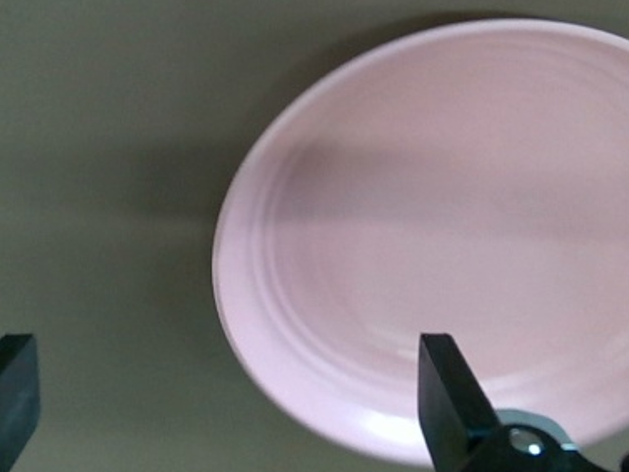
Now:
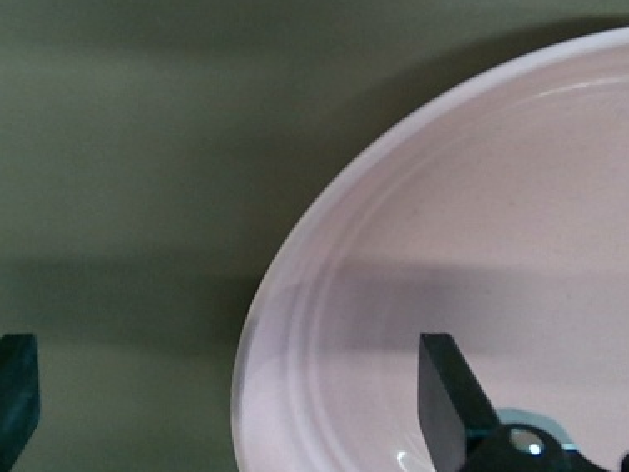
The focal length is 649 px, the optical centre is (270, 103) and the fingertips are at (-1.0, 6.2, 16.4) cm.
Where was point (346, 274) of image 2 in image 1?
[311, 154]
